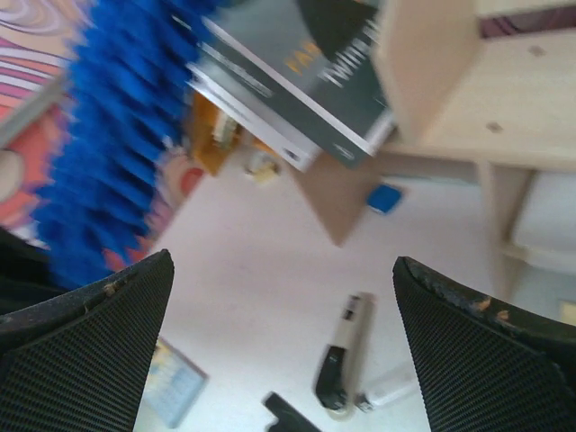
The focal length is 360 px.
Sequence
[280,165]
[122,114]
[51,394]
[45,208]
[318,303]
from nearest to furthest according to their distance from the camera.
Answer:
[51,394] < [122,114] < [45,208] < [318,303] < [280,165]

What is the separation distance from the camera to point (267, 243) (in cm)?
67.9

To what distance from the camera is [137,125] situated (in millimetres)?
171

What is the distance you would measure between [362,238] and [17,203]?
65.5cm

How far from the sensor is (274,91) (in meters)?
0.287

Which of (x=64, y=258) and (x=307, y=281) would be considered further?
(x=307, y=281)

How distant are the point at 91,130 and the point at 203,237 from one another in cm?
62.9

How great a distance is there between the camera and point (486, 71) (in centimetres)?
31.3

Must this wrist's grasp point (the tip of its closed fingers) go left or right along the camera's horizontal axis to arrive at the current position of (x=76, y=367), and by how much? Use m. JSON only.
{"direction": "left", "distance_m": 0.047}

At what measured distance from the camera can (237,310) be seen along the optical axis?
612mm

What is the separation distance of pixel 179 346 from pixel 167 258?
0.539m

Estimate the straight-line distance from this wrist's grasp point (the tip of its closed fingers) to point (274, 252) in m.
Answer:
0.509

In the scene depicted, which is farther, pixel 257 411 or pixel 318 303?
pixel 318 303

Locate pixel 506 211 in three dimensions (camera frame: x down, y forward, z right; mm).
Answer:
(-7, 322, 200)

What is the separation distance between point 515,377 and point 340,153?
9.70 inches

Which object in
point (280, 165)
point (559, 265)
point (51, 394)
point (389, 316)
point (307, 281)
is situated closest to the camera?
point (51, 394)

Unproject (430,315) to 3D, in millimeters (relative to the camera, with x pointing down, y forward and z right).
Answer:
(30, 113, 46)

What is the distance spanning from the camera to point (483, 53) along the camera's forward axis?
33.1 cm

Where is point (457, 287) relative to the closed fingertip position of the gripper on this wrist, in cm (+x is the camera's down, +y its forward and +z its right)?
(0.3, -4.5, 5.2)

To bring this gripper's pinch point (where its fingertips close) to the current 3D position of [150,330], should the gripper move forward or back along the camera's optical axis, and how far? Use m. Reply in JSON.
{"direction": "back", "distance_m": 0.024}

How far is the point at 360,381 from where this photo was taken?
1.461ft

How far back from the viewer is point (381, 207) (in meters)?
0.584

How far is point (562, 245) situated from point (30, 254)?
16.11 inches

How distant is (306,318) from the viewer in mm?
538

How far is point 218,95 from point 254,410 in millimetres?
407

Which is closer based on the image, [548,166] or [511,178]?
[548,166]

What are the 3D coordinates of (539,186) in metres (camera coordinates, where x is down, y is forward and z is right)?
(-0.032, 0.345, 0.246)
